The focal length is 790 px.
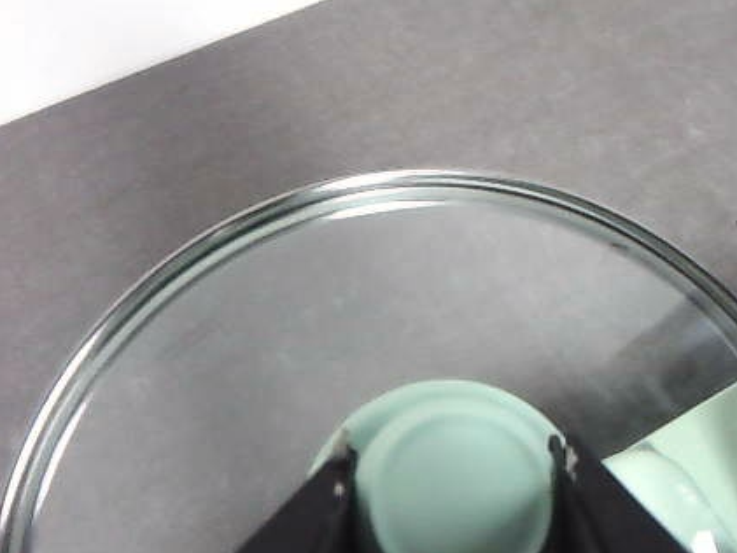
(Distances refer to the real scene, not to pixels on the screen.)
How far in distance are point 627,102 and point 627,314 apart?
161mm

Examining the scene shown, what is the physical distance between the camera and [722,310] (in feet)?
0.51

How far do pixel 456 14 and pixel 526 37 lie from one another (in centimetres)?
5.3

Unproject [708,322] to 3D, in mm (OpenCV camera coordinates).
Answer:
(69, 10, 157)

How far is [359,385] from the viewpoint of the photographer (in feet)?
1.48

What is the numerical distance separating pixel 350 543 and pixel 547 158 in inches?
17.13

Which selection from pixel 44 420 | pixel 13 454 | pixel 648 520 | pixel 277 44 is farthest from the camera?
pixel 277 44

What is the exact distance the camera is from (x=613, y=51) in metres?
0.55

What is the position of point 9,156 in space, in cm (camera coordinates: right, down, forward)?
(-22.2, -7.5, 52.8)

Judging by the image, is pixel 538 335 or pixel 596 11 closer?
pixel 538 335

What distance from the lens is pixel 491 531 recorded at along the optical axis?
10.2 cm

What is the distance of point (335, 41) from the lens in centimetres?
55.9

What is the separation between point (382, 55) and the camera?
55.3 centimetres

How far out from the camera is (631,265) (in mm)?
166

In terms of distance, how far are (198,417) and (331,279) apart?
0.11 metres

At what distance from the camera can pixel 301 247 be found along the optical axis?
18.91 inches

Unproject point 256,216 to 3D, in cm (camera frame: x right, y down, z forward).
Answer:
(-2.3, -1.3, 16.9)

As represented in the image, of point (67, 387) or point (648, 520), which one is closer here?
point (648, 520)

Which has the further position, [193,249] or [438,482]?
[193,249]

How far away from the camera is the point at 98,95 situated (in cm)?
54.5

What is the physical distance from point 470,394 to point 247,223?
7.3cm

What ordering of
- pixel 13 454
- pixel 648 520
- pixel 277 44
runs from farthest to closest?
pixel 277 44, pixel 13 454, pixel 648 520

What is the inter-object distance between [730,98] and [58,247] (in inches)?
17.44
